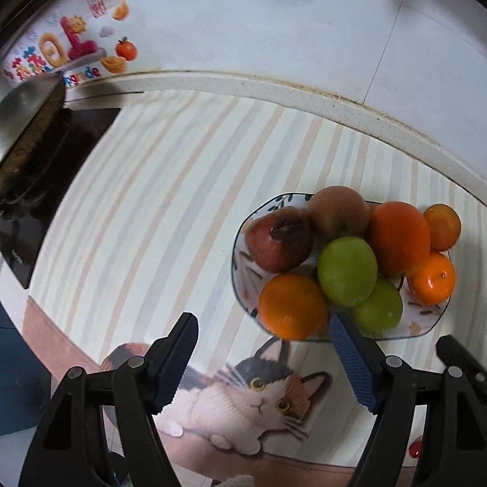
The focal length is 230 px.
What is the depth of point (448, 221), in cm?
18.7
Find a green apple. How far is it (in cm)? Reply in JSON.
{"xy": [347, 268], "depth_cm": 17.3}
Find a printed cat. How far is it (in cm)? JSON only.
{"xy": [258, 396], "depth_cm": 21.8}
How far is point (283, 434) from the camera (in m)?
0.205
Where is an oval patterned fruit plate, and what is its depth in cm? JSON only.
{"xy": [418, 318], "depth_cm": 22.2}
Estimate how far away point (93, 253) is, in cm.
26.0
